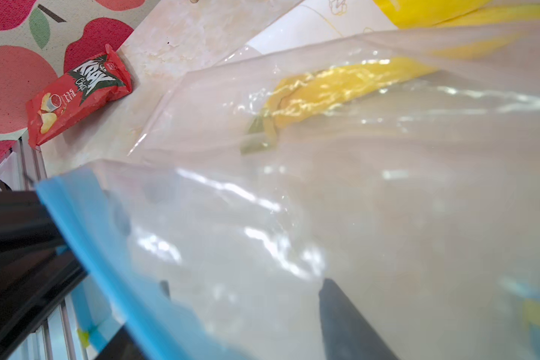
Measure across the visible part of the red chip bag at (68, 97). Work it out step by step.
True span ~ 19.1 cm
Edge pixels: (28, 121), (124, 65)
Apparent span = sqrt((124 - 28)**2 + (121 - 65)**2) = 111 px
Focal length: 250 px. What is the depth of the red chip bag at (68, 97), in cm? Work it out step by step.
Depth = focal length * true span / apparent span = 250 * 19.1 / 111 = 43.0 cm
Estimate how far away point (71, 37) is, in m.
0.528
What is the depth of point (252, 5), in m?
0.379
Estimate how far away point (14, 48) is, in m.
0.481
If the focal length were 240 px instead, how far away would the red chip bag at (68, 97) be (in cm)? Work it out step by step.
Depth = focal length * true span / apparent span = 240 * 19.1 / 111 = 41.3 cm
